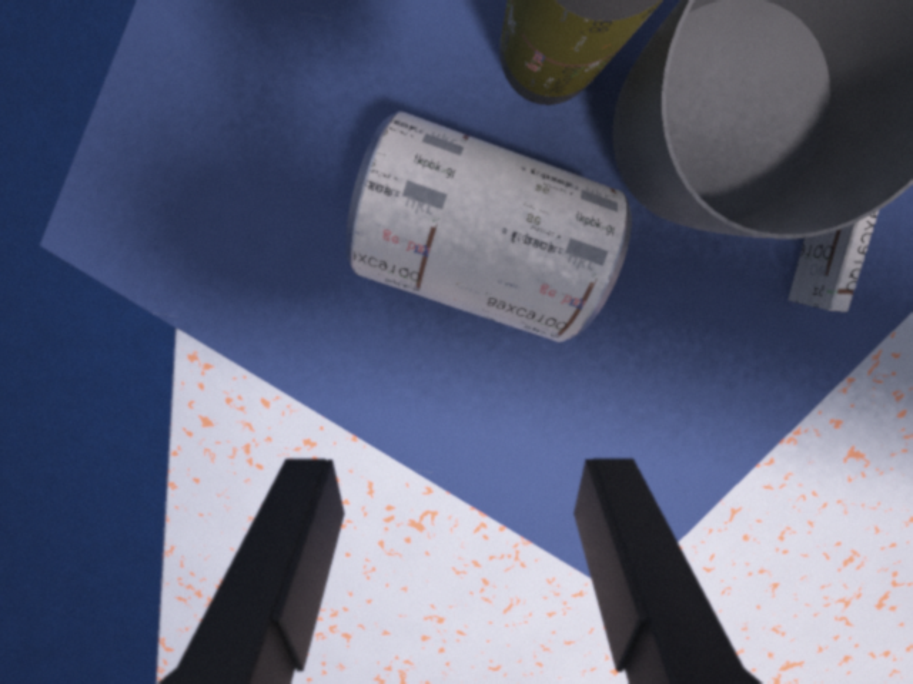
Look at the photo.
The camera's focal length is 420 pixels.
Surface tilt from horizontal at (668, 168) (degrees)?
89 degrees

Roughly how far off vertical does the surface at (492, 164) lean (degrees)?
44 degrees

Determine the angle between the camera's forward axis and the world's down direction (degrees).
16 degrees

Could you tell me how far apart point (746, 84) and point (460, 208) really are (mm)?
163 millimeters

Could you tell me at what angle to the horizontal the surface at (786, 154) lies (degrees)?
0 degrees

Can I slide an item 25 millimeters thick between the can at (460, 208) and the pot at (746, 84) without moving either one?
no

